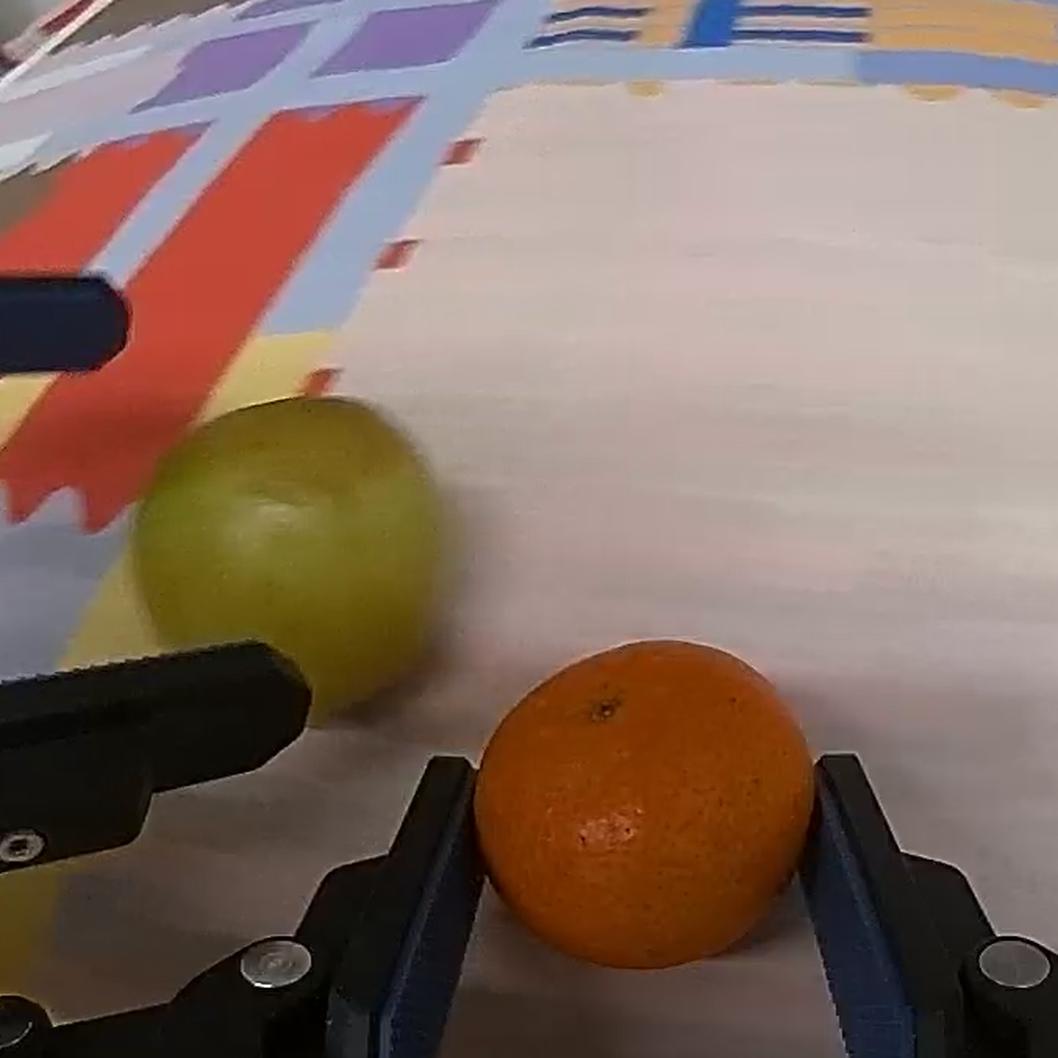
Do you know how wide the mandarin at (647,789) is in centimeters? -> ~3.8 cm
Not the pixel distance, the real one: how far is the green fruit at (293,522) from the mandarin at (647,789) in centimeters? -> ~5.9 cm
